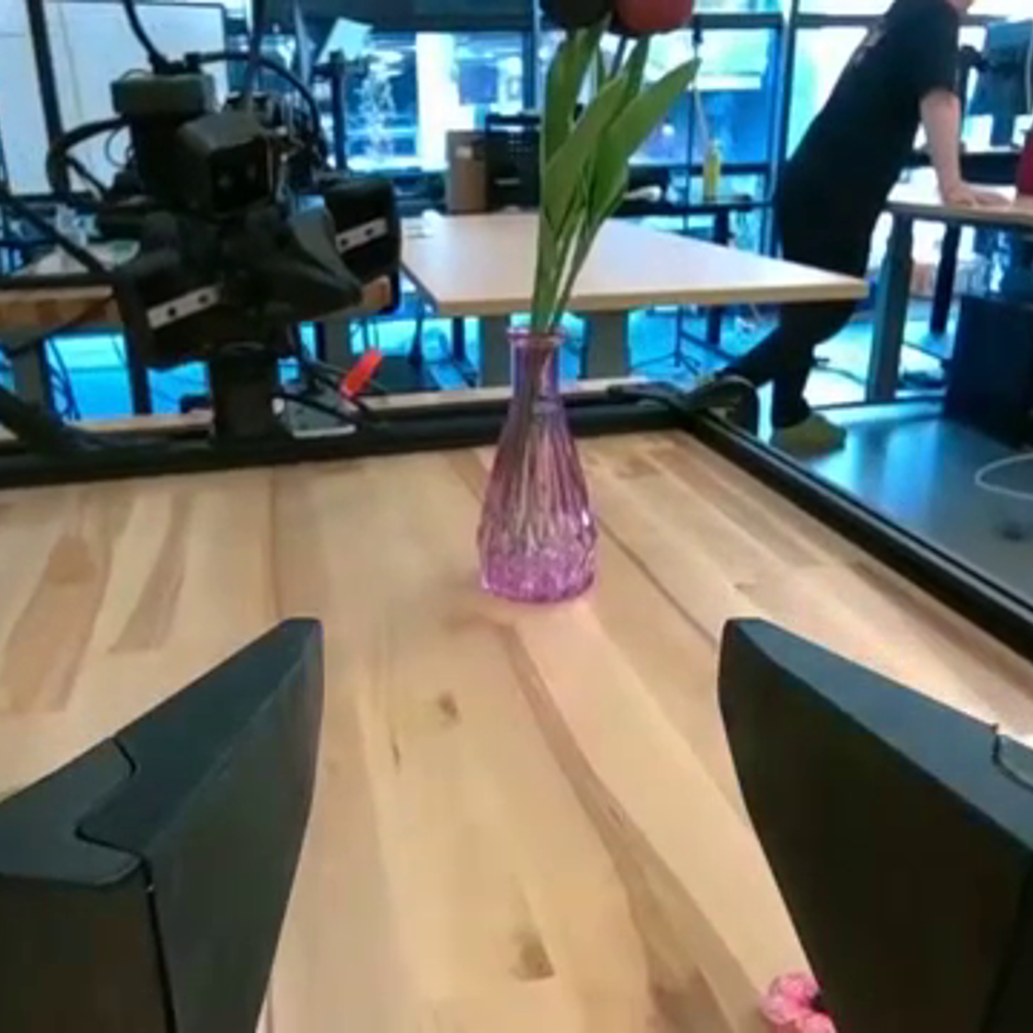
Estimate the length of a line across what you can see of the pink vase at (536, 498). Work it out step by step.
Physical span ~ 14.3 cm
Edge pixels: (536, 337), (536, 601)
Apparent span = 601 - 337 = 264 px
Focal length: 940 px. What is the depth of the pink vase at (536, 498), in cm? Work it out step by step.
Distance = focal length * physical span / apparent span = 940 * 14.3 / 264 = 50.9 cm
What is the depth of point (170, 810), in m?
0.063
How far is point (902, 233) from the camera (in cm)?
339.9
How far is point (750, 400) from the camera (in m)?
0.798
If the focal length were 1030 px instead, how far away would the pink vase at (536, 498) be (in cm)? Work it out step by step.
Distance = focal length * physical span / apparent span = 1030 * 14.3 / 264 = 55.8 cm
